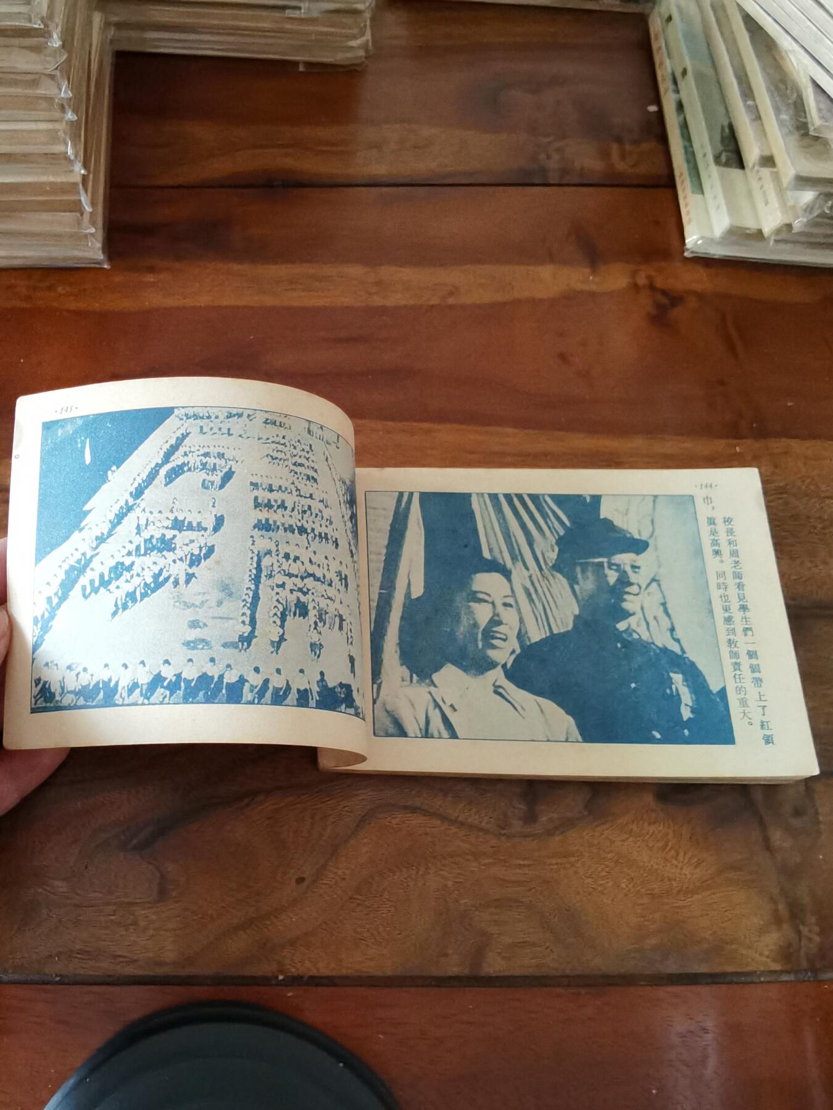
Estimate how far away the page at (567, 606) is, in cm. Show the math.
Edges: (319, 752), (815, 752)
Physical size ≈ 14.1 cm
Size in the image = 815 - 319 = 496 px
Focal length ≈ 870 px
Depth = focal length * physical size / size in the image = 870 * 14.1 / 496 = 24.7 cm
